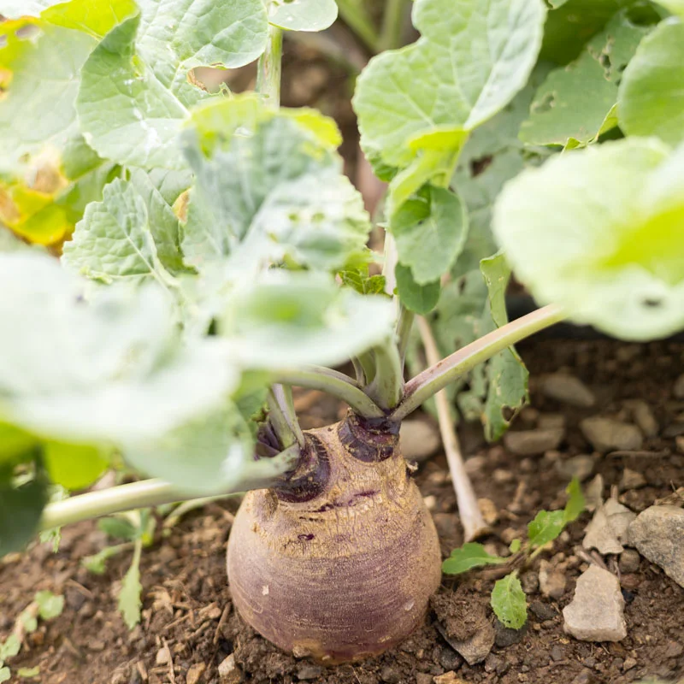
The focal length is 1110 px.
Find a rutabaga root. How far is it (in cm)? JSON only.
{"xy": [336, 550], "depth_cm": 58.0}
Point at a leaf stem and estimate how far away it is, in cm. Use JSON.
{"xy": [158, 492], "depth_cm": 50.3}
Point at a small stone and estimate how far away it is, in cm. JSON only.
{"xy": [596, 608], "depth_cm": 60.6}
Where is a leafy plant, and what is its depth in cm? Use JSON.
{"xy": [519, 557], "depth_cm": 65.2}
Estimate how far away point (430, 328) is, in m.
0.81
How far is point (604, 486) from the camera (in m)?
0.70
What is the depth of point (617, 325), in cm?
40.6
